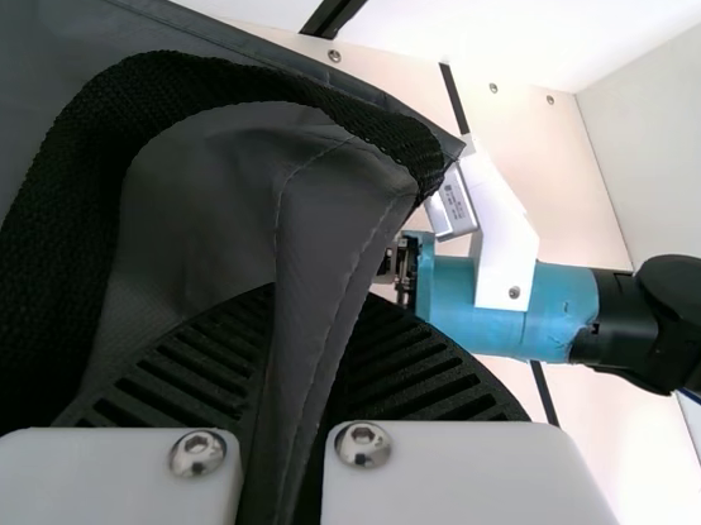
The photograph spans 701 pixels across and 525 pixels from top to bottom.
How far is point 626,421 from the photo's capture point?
1.975ft

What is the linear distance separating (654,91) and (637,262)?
0.779 ft

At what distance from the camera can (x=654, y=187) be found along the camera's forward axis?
682 millimetres

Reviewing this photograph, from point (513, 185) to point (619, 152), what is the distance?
244 millimetres

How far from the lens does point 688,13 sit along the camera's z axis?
60.2 centimetres

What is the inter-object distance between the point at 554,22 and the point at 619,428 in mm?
477

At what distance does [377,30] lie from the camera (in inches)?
18.98

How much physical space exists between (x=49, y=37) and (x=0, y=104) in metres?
0.06

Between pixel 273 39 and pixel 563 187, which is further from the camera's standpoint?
pixel 563 187

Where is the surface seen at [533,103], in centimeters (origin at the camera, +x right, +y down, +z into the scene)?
(25.1, -21.9, 67.4)

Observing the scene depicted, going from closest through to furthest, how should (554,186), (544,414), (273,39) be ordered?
(273,39) < (544,414) < (554,186)

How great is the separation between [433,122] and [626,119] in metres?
0.36

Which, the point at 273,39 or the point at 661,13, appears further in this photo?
the point at 661,13

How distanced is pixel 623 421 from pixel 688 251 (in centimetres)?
24.7

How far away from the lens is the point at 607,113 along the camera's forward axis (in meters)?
0.72

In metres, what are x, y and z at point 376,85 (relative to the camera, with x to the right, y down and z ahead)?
(0.026, -0.178, 0.493)

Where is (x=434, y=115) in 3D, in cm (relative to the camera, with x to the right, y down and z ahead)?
(9.1, -16.0, 53.4)

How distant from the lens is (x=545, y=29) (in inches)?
21.86

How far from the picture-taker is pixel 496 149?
1.929 ft

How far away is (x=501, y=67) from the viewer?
2.022 ft

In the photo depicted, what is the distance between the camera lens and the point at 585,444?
0.54m

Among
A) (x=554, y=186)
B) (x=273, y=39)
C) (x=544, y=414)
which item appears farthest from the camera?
(x=554, y=186)
